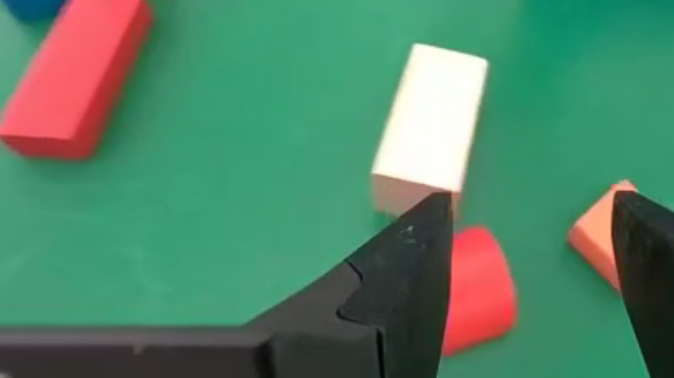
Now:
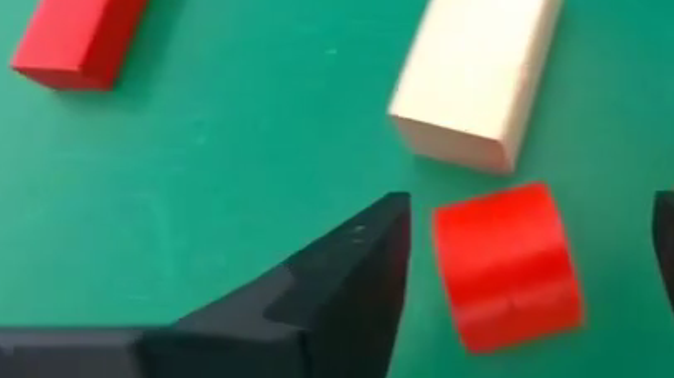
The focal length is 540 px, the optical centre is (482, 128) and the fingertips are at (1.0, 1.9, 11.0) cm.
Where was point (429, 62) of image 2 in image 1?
[401, 137]
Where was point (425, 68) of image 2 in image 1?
[399, 141]
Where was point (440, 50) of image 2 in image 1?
[409, 129]
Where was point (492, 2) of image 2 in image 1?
[443, 97]
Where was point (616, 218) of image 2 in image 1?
[527, 251]
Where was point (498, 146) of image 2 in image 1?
[454, 197]
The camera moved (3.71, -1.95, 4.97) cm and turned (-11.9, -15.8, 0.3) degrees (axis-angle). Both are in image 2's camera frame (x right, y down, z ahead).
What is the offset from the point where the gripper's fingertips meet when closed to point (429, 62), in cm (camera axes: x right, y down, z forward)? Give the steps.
In image 1: (401, 137)
Lens distortion: small
Corrected for the turn = (401, 137) rotated by (11.9, 15.8, -0.3) degrees = (551, 23)
Disparity in x = 551 - 429 = 122 px
Pixels from centre = 551 - 482 = 69 px
Depth = (focal length * move right - pixels from centre * move ahead) / disparity = (540 * 3.71 - 69 * 4.97) / 122 = (2003.4 - 342.93) / 122 = 1660.47 / 122 = 13.6 cm
Right of the camera = (x - centre x) * depth / focal length = (429 - 482) * 13.6 / 540 = -1.3 cm
Down from the camera = (y - centre y) * depth / focal length = (62 - 128) * 13.6 / 540 = -1.7 cm
Offset = (right, down, depth) - fingertips = (-1.3, -1.7, 13.6) - (1.0, 1.9, 11.0) = (-2.3, -3.6, 2.6) cm
Between the fingers? no
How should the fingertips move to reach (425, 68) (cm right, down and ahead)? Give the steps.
In image 1: (399, 141)
Lens distortion: small
Corrected for the turn = (399, 141) rotated by (11.9, 15.8, -0.3) degrees = (549, 27)
Disparity in x = 549 - 425 = 124 px
Pixels from centre = 549 - 482 = 67 px
Depth = (focal length * move right - pixels from centre * move ahead) / disparity = (540 * 3.71 - 67 * 4.97) / 124 = (2003.4 - 332.99) / 124 = 1670.41 / 124 = 13.5 cm
Right of the camera = (x - centre x) * depth / focal length = (425 - 482) * 13.5 / 540 = -1.4 cm
Down from the camera = (y - centre y) * depth / focal length = (68 - 128) * 13.5 / 540 = -1.5 cm
Offset = (right, down, depth) - fingertips = (-1.4, -1.5, 13.5) - (1.0, 1.9, 11.0) = (-2.4, -3.4, 2.5) cm
Between the fingers? no
